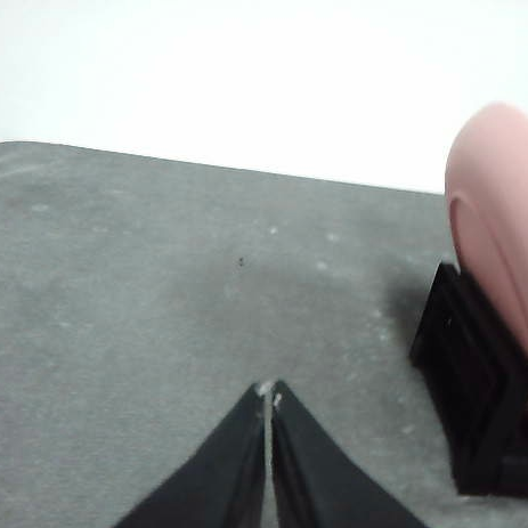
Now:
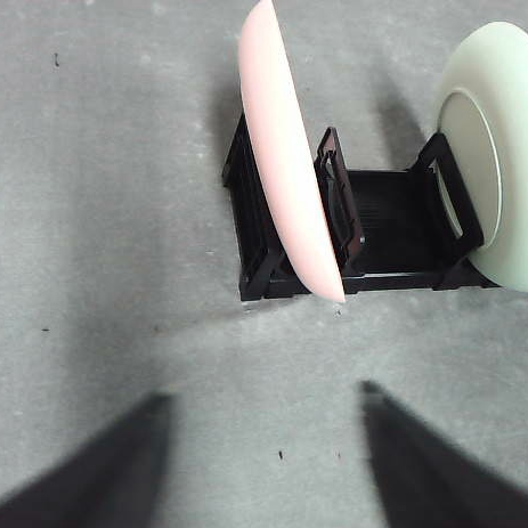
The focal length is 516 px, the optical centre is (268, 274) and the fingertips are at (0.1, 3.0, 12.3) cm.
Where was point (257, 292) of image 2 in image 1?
[482, 479]
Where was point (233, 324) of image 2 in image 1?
[454, 521]
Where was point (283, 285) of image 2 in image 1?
[523, 471]
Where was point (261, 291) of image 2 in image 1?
[489, 478]
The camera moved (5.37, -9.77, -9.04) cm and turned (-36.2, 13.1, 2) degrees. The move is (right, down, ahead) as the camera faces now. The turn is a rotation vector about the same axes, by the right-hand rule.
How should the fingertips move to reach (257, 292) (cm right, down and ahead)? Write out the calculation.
Match in image 1: (482, 479)
Lens distortion: small
Without the rotation = (482, 479) rotated by (36.2, -13.1, -2) degrees = (346, 132)
Disparity in y = 132 - 292 = -160 px
Pixels from centre = 132 - 274 = -142 px
Depth = (focal length * move down - pixels from centre * move ahead) / disparity = (516 * (-9.77) - (-142) * (-9.04)) / (-160) = (-5041.32 - 1283.68) / (-160) = -6325 / (-160) = 39.5 cm
Right of the camera = (x - centre x) * depth / focal length = (257 - 268) * 39.5 / 516 = -0.8 cm
Down from the camera = (y - centre y) * depth / focal length = (292 - 274) * 39.5 / 516 = 1.4 cm
From the fingertips = (right, down, depth) - fingertips = (-0.8, 1.4, 39.5) - (0.1, 3.0, 12.3) = (-0.9, -1.6, 27.2) cm
Between the fingers? no
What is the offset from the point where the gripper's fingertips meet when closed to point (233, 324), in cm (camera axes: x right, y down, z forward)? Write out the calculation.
Match in image 1: (454, 521)
Lens distortion: small
Without the rotation = (454, 521) rotated by (36.2, -13.1, -2) degrees = (318, 169)
Disparity in y = 169 - 324 = -155 px
Pixels from centre = 169 - 274 = -105 px
Depth = (focal length * move down - pixels from centre * move ahead) / disparity = (516 * (-9.77) - (-105) * (-9.04)) / (-155) = (-5041.32 - 949.2) / (-155) = -5990.52 / (-155) = 38.6 cm
Right of the camera = (x - centre x) * depth / focal length = (233 - 268) * 38.6 / 516 = -2.6 cm
Down from the camera = (y - centre y) * depth / focal length = (324 - 274) * 38.6 / 516 = 3.7 cm
From the fingertips = (right, down, depth) - fingertips = (-2.6, 3.7, 38.6) - (0.1, 3.0, 12.3) = (-2.7, 0.7, 26.3) cm
Between the fingers? no
